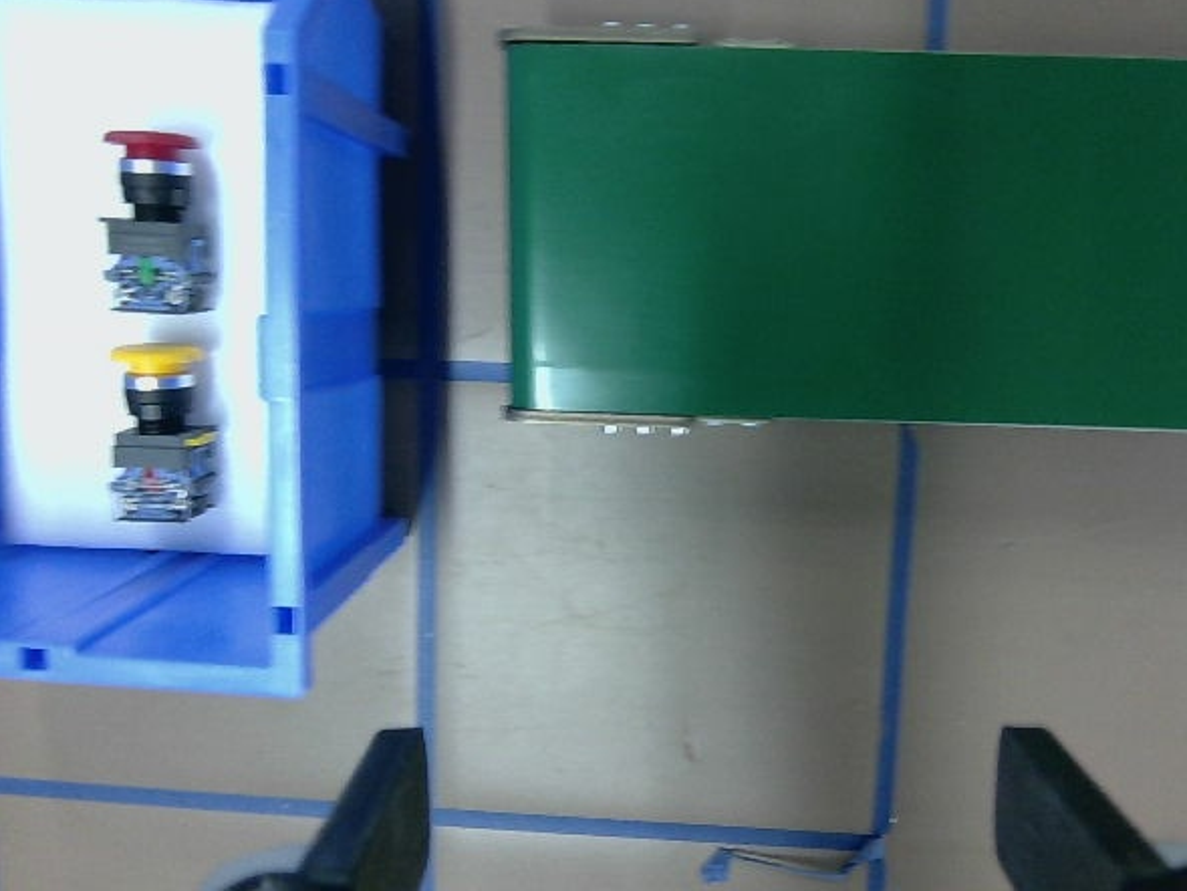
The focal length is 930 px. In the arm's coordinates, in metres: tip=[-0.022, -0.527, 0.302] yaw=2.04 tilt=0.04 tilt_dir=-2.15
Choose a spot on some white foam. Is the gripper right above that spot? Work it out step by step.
White foam: at (89, 65)
Spot straight below the gripper: (690, 476)
Gap right in the picture ≈ -0.268 m
Gap up in the picture ≈ 0.199 m
Picture right, in the arm's axes = (cos(yaw), sin(yaw)) = (cos(2.04), sin(2.04)) = (-0.452, 0.892)
Picture up, in the arm's axes = (-sin(yaw), cos(yaw)) = (-0.892, -0.452)
Move = gap right × picture right + gap up × picture up = -0.268 × (-0.452, 0.892) + 0.199 × (-0.892, -0.452) = (-0.056, -0.329) m
New position = tip + move = (-0.022, -0.527) + (-0.056, -0.329) = (-0.078, -0.856) m
Length of the move = √((-0.056)² + (-0.329)²) = 0.334 m
Lined up (within 0.02 m)? 0.334 ≥ 0.02, so no
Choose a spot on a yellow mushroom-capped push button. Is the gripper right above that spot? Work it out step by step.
Yellow mushroom-capped push button: at (144, 357)
Spot straight below the gripper: (690, 476)
Gap right in the picture ≈ -0.237 m
Gap up in the picture ≈ 0.066 m
Picture right, in the arm's axes = (cos(yaw), sin(yaw)) = (cos(2.04), sin(2.04)) = (-0.452, 0.892)
Picture up, in the arm's axes = (-sin(yaw), cos(yaw)) = (-0.892, -0.452)
Move = gap right × picture right + gap up × picture up = -0.237 × (-0.452, 0.892) + 0.066 × (-0.892, -0.452) = (0.048, -0.241) m
New position = tip + move = (-0.022, -0.527) + (0.048, -0.241) = (0.026, -0.768) m
Length of the move = √(0.048² + (-0.241)²) = 0.246 m
Lined up (within 0.02 m)? 0.246 ≥ 0.02, so no
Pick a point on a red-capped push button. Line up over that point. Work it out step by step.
Red-capped push button: at (162, 146)
Spot straight below the gripper: (690, 476)
Gap right in the picture ≈ -0.222 m
Gap up in the picture ≈ 0.155 m
Picture right, in the arm's axes = (cos(yaw), sin(yaw)) = (cos(2.04), sin(2.04)) = (-0.452, 0.892)
Picture up, in the arm's axes = (-sin(yaw), cos(yaw)) = (-0.892, -0.452)
Move = gap right × picture right + gap up × picture up = -0.222 × (-0.452, 0.892) + 0.155 × (-0.892, -0.452) = (-0.038, -0.268) m
New position = tip + move = (-0.022, -0.527) + (-0.038, -0.268) = (-0.060, -0.795) m
Length of the move = √((-0.038)² + (-0.268)²) = 0.271 m
Lined up already (within 0.02 m)? 0.271 ≥ 0.02, so no
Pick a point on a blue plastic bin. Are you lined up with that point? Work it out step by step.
Blue plastic bin: at (107, 617)
Spot straight below the gripper: (690, 476)
Gap right in the picture ≈ -0.233 m
Gap up in the picture ≈ -0.035 m
Picture right, in the arm's axes = (cos(yaw), sin(yaw)) = (cos(2.04), sin(2.04)) = (-0.452, 0.892)
Picture up, in the arm's axes = (-sin(yaw), cos(yaw)) = (-0.892, -0.452)
Move = gap right × picture right + gap up × picture up = -0.233 × (-0.452, 0.892) + (-0.035) × (-0.892, -0.452) = (0.137, -0.192) m
New position = tip + move = (-0.022, -0.527) + (0.137, -0.192) = (0.115, -0.719) m
Length of the move = √(0.137² + (-0.192)²) = 0.236 m
Lined up (within 0.02 m)? 0.236 ≥ 0.02, so no
